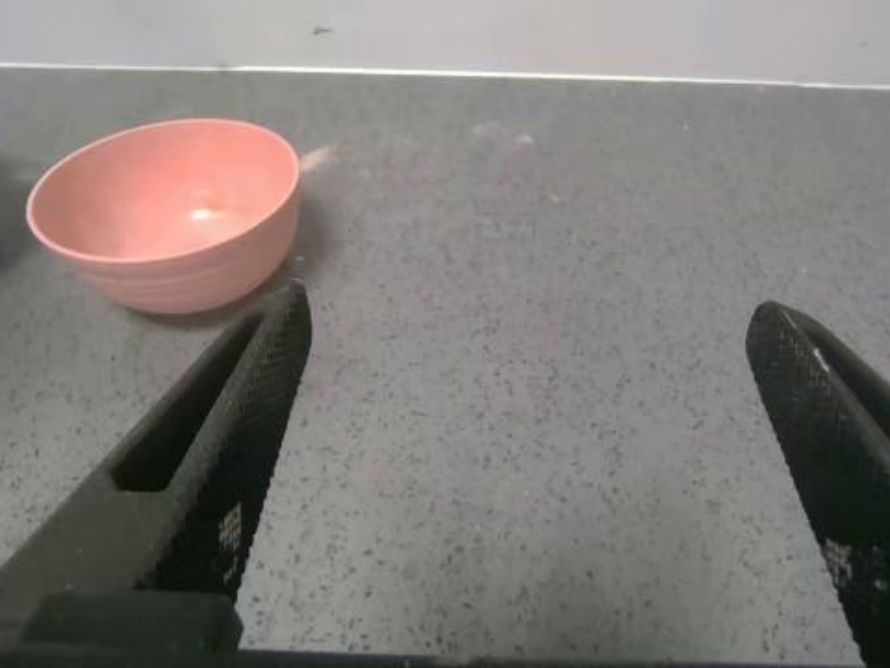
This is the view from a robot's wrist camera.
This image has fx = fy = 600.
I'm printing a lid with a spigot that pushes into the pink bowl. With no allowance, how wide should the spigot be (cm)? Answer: 14 centimeters.
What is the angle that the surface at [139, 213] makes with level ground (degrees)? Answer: 54°.
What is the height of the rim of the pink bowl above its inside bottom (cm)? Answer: 6 centimeters.
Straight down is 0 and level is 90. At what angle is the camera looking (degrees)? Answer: 44°.
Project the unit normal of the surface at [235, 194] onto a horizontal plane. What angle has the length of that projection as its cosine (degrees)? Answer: 35°.
